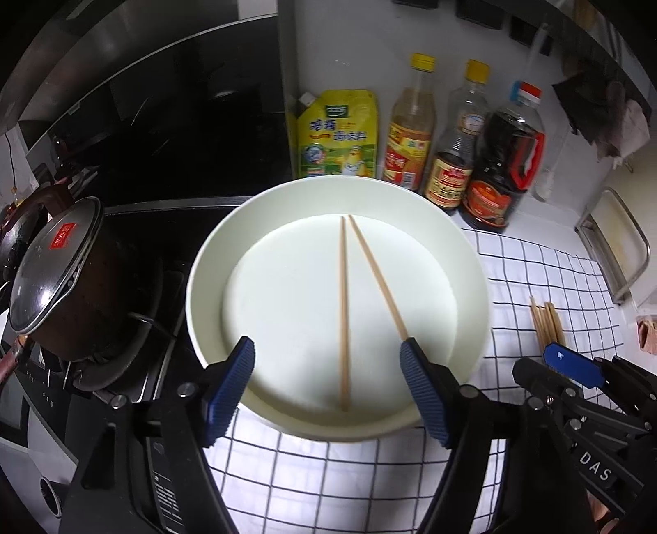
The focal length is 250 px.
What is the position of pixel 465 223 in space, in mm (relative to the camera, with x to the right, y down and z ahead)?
(234, -88, 374)

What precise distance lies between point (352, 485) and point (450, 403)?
7.34 inches

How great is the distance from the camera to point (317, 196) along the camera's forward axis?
1.036ft

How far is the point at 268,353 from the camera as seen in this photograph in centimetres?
23.1

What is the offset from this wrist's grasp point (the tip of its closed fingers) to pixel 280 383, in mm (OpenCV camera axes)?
(-43, 64, 82)

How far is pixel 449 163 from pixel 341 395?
0.327 meters

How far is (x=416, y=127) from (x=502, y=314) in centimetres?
27.4

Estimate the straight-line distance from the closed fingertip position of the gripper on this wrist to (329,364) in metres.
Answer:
0.104

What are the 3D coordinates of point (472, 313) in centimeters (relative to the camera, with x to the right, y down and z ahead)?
(14.5, 3.8, 22.1)

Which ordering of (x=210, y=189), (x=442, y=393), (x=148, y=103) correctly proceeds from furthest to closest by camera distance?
(x=210, y=189) > (x=148, y=103) > (x=442, y=393)

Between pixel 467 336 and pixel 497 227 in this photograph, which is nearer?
pixel 467 336

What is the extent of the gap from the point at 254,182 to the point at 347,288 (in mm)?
237

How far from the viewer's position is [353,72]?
28.0 cm

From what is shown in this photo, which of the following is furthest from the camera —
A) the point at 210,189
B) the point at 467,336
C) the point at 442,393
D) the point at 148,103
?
the point at 210,189

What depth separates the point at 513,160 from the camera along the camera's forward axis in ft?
0.856

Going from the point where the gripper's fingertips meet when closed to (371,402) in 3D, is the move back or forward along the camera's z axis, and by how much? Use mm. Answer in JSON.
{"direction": "forward", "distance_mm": 70}

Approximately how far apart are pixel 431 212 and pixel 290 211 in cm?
17.8

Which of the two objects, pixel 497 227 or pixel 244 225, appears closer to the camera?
pixel 244 225

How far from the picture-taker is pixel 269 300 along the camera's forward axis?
0.264 metres

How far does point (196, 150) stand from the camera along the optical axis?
1.065 feet

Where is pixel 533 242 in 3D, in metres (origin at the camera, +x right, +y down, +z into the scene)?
(0.391, -0.064, 0.357)

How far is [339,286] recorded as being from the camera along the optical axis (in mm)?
274

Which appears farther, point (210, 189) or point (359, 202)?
point (210, 189)

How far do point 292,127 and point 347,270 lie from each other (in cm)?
21.8

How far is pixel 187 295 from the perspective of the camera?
0.201 metres

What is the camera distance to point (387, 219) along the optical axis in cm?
32.3

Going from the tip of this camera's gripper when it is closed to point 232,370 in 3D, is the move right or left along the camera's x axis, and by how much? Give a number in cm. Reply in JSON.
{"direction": "left", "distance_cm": 3.5}
